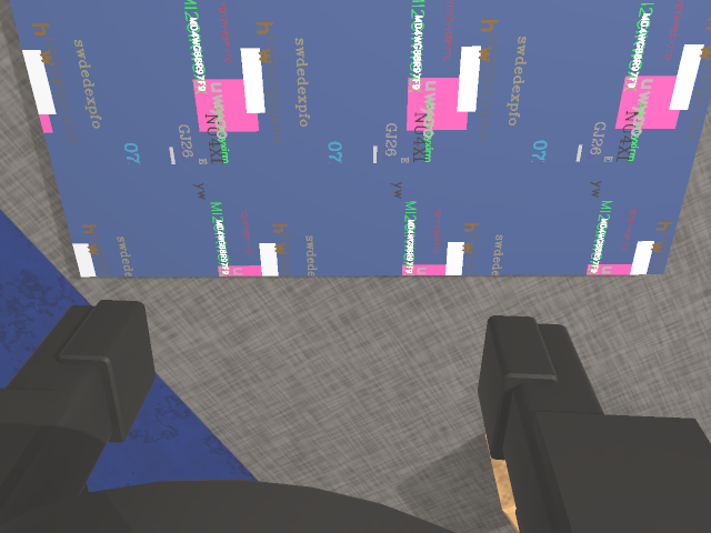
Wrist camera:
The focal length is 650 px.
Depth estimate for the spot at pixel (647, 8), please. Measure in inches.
8.8in.

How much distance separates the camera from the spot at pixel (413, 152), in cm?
25.0cm.

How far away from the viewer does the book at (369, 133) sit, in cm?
24.6cm.

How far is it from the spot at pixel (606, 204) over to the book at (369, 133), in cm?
10.0cm.

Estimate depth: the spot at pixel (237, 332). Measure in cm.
30.5cm.

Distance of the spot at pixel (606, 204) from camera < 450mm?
Yes.

